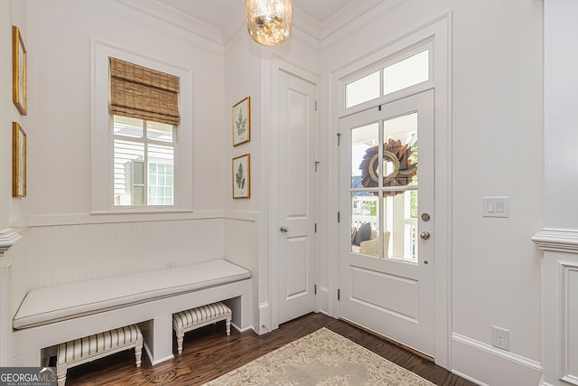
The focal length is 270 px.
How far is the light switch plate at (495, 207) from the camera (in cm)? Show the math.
Endpoints: (482, 207), (509, 207)
Real size ≈ 17.0 cm
Size in the image = 509 − 482 = 27 px
Distance from the camera = focal length × real size / size in the image = 270 × 17.0 / 27 = 170.0 cm
